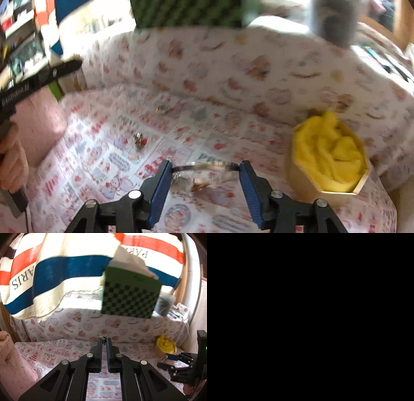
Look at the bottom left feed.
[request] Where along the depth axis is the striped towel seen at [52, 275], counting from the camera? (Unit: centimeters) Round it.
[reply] about 11 centimeters
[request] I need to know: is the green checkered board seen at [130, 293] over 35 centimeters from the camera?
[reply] no
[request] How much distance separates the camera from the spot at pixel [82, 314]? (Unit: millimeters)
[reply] about 249 millimeters
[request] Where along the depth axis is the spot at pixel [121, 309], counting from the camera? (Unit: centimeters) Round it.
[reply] about 22 centimeters
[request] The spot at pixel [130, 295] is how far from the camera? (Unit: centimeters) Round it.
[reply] about 19 centimeters
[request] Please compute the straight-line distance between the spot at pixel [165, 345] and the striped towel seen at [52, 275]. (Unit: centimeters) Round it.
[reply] about 49 centimeters
